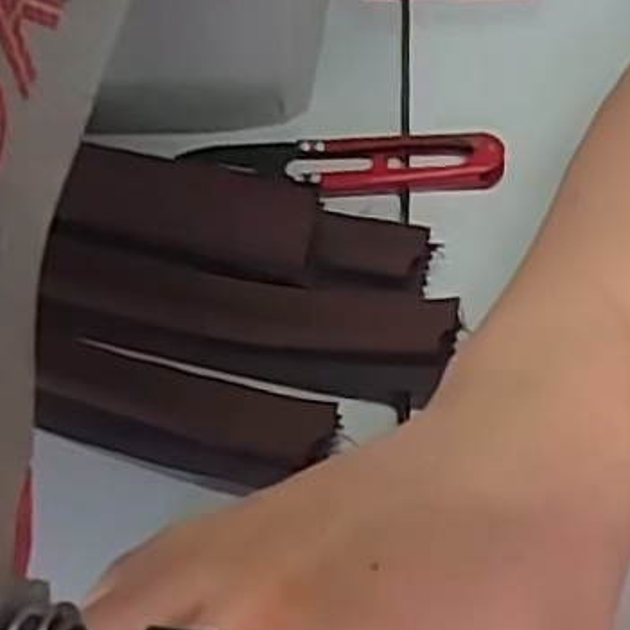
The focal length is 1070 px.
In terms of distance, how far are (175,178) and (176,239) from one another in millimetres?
22

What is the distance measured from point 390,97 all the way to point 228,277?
92mm

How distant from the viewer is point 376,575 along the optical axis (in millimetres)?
205

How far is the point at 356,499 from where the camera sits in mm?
222

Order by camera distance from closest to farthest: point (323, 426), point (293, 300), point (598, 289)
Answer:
1. point (598, 289)
2. point (323, 426)
3. point (293, 300)

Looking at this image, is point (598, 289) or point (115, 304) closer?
point (598, 289)

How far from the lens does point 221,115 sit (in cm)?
36.3

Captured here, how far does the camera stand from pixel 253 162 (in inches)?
14.36

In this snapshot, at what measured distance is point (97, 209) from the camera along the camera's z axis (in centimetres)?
32.7

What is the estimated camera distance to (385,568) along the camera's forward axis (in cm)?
20.5

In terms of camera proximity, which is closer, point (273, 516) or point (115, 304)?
point (273, 516)

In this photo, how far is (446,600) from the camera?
0.202 metres

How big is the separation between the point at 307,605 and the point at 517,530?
0.143 feet

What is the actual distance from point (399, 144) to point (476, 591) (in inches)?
7.38

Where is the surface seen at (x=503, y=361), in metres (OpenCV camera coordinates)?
(0.043, 0.011, 0.241)

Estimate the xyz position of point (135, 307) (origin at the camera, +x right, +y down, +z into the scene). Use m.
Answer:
(-0.053, -0.002, 0.322)

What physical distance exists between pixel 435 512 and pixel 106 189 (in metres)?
0.158

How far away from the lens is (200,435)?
0.952 ft

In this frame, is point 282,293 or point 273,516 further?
point 282,293

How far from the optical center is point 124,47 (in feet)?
1.104

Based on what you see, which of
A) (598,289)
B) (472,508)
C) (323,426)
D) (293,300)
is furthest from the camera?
(293,300)

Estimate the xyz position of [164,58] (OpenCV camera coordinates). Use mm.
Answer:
(-47, -81, 340)

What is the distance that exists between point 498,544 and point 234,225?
14.3 centimetres
